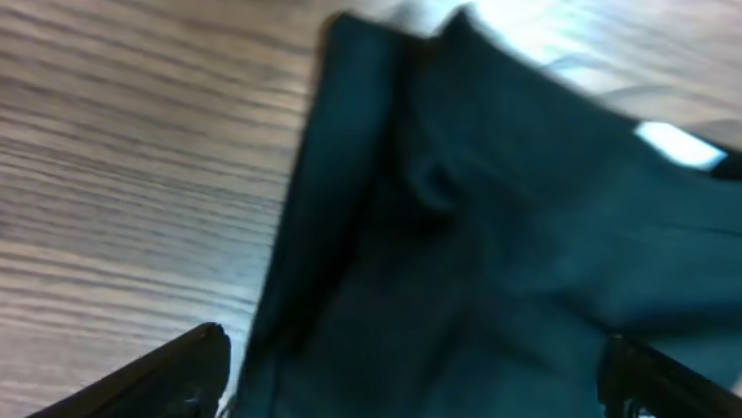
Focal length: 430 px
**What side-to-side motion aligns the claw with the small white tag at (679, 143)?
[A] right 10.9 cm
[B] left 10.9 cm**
A

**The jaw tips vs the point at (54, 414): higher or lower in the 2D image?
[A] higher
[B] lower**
A

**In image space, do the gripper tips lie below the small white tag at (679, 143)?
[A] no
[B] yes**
B

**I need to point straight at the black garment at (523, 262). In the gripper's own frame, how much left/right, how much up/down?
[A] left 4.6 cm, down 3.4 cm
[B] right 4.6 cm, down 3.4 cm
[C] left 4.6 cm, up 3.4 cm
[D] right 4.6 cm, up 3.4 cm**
B

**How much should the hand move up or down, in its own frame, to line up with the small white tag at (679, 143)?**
up 1.5 cm

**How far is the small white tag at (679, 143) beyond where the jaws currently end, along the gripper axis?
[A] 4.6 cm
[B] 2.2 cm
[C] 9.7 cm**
C

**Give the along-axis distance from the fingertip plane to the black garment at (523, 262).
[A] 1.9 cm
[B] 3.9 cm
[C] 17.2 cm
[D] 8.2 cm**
D

